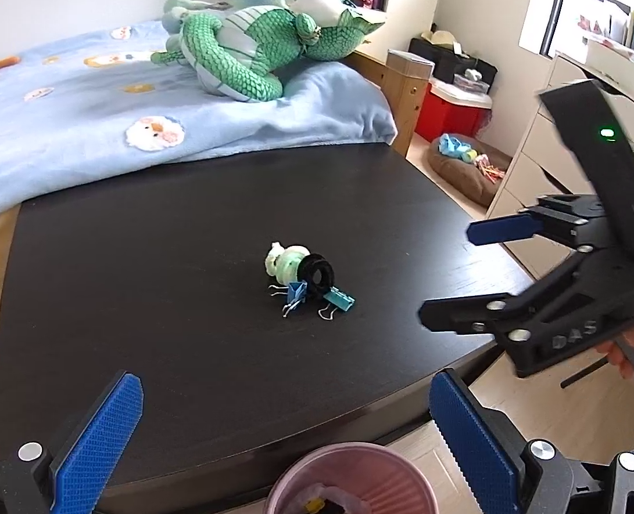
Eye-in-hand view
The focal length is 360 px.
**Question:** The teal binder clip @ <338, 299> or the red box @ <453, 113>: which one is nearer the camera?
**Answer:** The teal binder clip

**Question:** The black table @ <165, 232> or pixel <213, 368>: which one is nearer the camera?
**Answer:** Pixel <213, 368>

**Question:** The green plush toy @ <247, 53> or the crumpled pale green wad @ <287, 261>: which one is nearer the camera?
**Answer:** The crumpled pale green wad

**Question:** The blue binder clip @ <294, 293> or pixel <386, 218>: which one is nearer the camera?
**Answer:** The blue binder clip @ <294, 293>

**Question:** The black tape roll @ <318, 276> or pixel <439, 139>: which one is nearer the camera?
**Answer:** The black tape roll @ <318, 276>

